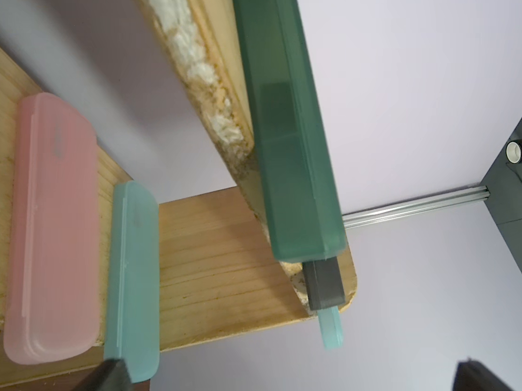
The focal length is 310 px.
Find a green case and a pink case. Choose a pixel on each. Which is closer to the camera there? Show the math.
Green case: pixel (305, 225), depth ≈ 10.9 cm
Pink case: pixel (53, 270), depth ≈ 25.2 cm
Depths: 10.9 < 25.2
Closer to the camera: green case
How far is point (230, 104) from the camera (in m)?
0.102
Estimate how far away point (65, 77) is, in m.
0.447
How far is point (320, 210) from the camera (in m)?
0.110
